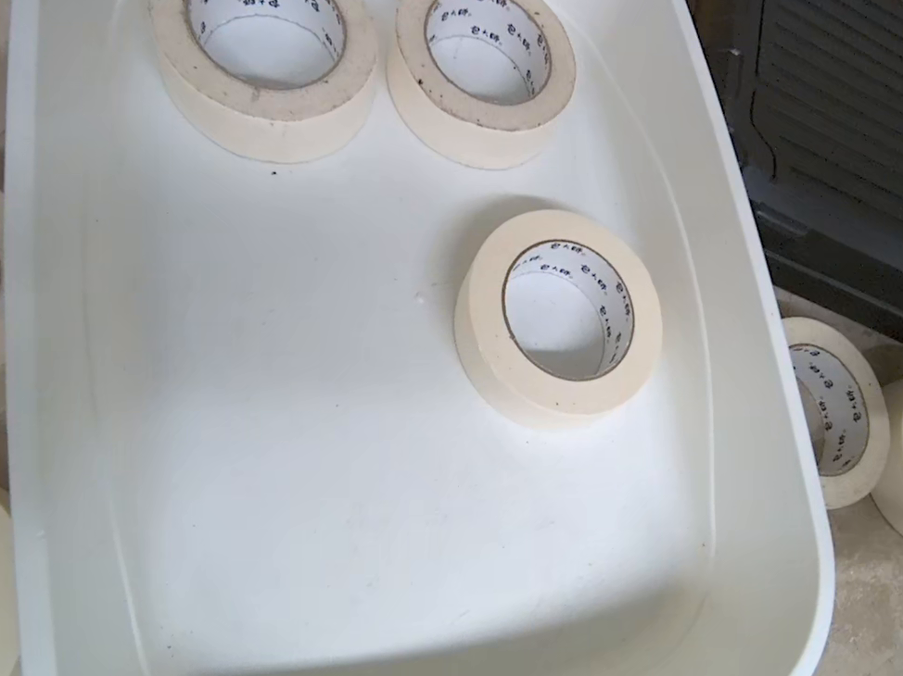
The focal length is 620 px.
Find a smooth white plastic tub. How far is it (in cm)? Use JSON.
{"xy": [296, 532], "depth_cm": 30.6}
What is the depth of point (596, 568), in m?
0.350
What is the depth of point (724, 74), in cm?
38.6
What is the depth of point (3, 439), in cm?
28.2
